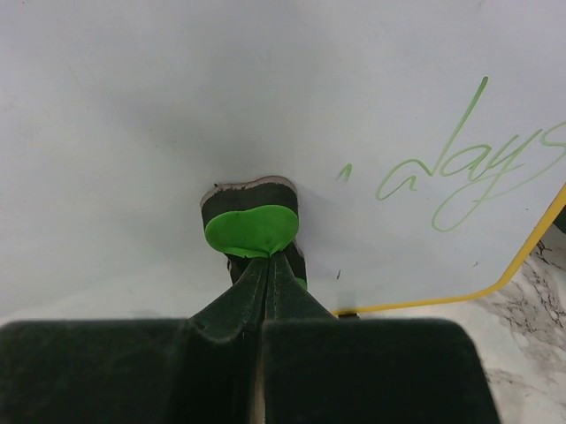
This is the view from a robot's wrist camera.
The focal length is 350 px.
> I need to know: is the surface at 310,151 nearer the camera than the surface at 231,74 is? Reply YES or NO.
NO.
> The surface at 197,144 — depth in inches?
4.9
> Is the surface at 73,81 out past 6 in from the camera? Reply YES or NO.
NO.
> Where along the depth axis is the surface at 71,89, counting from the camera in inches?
4.1
